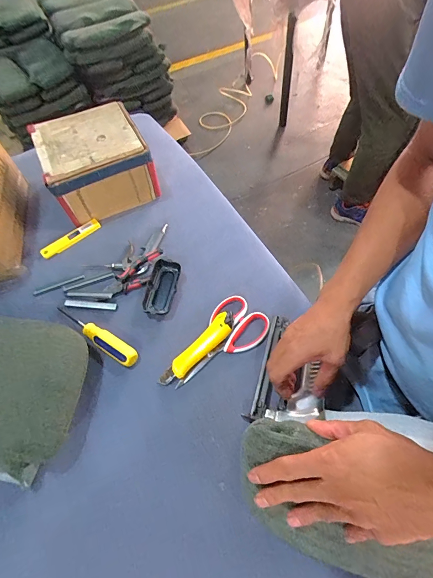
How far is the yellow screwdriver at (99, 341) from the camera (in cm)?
55.5
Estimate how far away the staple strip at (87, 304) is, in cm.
60.0
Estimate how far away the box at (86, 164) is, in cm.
71.9
